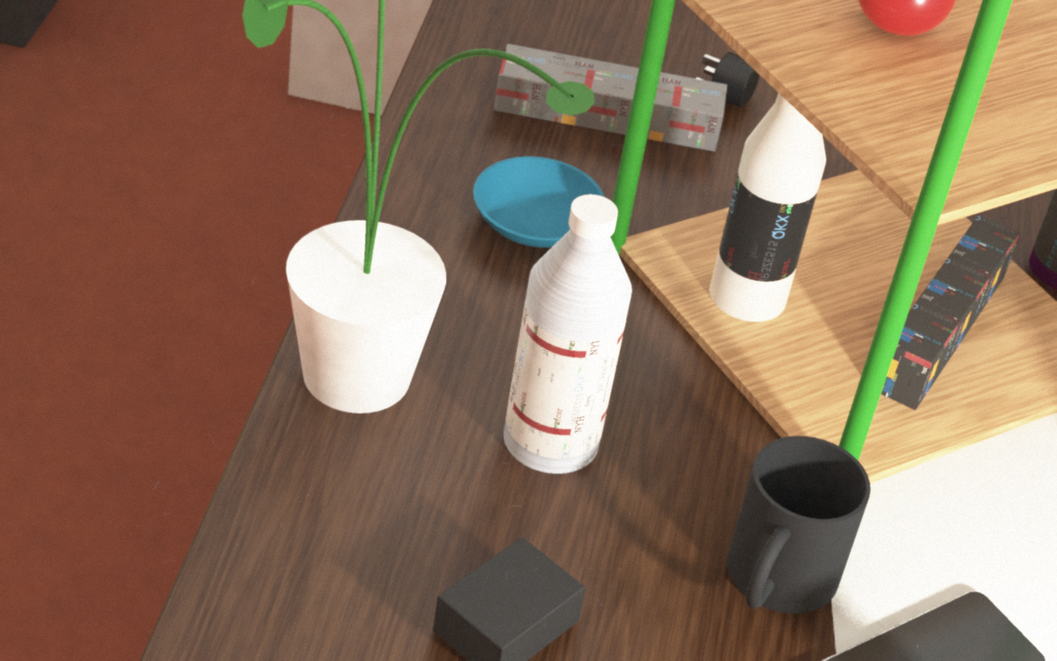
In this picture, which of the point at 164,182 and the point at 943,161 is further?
the point at 164,182

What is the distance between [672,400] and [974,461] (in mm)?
223

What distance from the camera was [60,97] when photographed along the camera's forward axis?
2802 millimetres

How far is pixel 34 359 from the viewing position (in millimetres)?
2421

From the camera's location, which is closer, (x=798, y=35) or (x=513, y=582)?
(x=513, y=582)

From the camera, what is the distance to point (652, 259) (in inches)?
62.79

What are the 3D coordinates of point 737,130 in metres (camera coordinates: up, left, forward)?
(0.171, -0.179, 1.752)

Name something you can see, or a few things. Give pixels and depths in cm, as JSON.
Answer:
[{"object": "box", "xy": [949, 309], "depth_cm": 151.9}, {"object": "bowl", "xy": [531, 198], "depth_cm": 164.1}]

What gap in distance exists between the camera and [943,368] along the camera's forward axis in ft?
5.049

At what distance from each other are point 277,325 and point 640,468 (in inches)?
45.39

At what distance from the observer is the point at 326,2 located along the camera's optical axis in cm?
275.4

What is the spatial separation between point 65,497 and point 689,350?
0.984 metres

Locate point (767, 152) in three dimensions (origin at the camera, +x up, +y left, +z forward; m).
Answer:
(0.127, -0.171, 1.461)

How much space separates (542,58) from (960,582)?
0.596 meters

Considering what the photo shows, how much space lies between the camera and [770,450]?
134.1cm

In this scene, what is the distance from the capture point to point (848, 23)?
1.427m

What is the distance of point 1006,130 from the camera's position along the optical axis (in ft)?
4.441

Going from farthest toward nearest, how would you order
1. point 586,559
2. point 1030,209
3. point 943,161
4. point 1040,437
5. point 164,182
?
1. point 164,182
2. point 1030,209
3. point 1040,437
4. point 586,559
5. point 943,161
